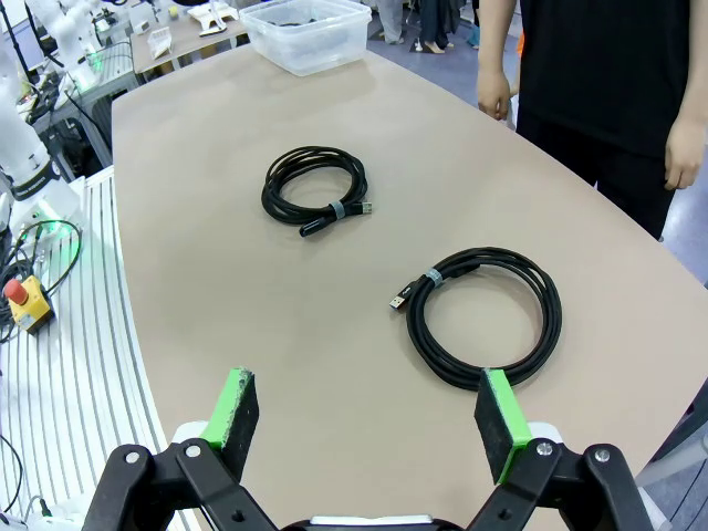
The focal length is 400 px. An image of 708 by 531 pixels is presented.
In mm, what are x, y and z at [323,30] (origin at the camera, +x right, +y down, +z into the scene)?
(-62, -473, 672)

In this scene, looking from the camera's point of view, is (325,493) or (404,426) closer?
(325,493)

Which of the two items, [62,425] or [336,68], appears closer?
[62,425]

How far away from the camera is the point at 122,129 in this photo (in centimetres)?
71.6

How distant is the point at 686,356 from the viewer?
31.7 cm

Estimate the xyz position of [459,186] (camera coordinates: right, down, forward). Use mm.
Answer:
(135, -114, 497)

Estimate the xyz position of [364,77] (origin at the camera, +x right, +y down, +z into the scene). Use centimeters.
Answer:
(1.8, -38.9, 72.6)

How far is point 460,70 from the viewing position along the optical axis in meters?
2.794

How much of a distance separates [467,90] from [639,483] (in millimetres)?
2595

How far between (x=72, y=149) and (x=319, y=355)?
245.5cm

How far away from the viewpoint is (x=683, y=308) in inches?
13.85

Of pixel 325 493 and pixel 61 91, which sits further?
pixel 61 91

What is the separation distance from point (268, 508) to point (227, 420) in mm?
236

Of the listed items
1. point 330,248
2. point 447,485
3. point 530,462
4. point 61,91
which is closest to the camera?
point 530,462

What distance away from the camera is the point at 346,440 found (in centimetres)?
31.6

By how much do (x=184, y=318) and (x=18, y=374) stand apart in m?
0.477

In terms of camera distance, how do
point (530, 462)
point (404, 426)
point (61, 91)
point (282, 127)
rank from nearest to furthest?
1. point (530, 462)
2. point (404, 426)
3. point (282, 127)
4. point (61, 91)

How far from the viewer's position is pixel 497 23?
25.88 inches

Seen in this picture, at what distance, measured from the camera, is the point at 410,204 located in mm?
485

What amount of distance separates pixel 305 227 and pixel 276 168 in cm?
13.3

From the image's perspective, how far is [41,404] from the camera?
49.5 centimetres

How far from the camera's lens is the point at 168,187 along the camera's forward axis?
558 millimetres

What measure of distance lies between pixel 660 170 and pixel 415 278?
0.508 m
